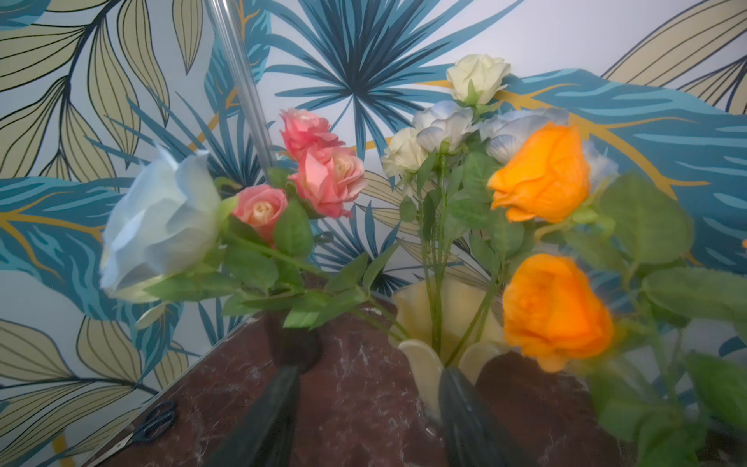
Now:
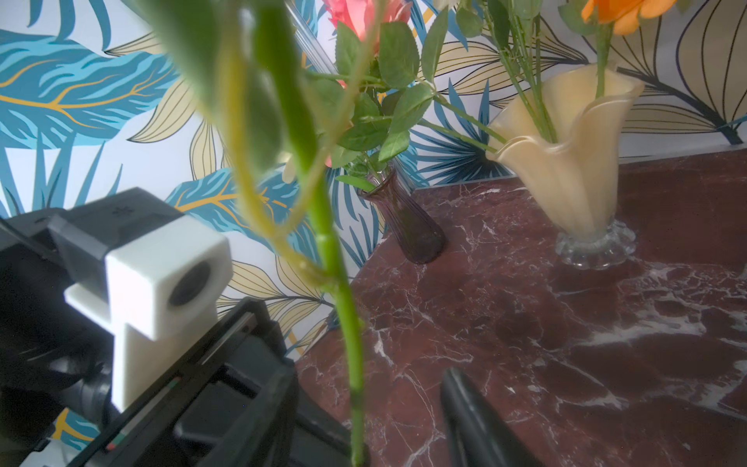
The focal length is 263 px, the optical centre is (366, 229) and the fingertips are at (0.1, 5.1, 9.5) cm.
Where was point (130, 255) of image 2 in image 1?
out of view
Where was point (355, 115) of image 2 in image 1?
[275, 283]
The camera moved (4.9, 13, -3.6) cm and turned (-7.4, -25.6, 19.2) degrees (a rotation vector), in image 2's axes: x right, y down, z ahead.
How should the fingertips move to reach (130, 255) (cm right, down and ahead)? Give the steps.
In image 1: out of view, so can't triangulate
Depth ≈ 8.3 cm
Right of the camera = (x - centre x) × depth / focal length = (130 - 366) × 8.3 / 263 = -7.4 cm
Down from the camera = (y - centre y) × depth / focal length = (255 - 229) × 8.3 / 263 = 0.8 cm
From the fingertips = (right, down, depth) - fingertips = (-7.4, 0.8, 8.3) - (0.1, 5.1, 9.5) = (-7.5, -4.3, -1.2) cm
Between the fingers? no
